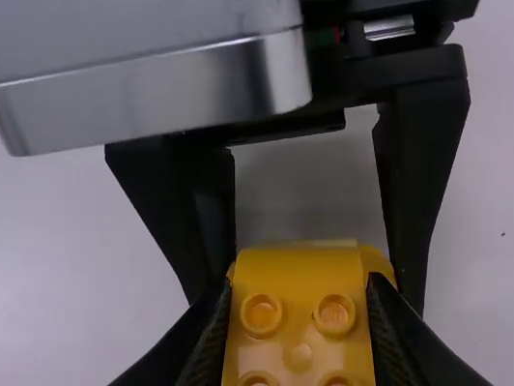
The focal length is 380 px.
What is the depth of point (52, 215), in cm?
17.7
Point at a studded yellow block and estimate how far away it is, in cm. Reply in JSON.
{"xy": [299, 330], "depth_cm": 8.4}
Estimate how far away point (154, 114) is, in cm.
5.5
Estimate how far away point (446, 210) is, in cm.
15.6
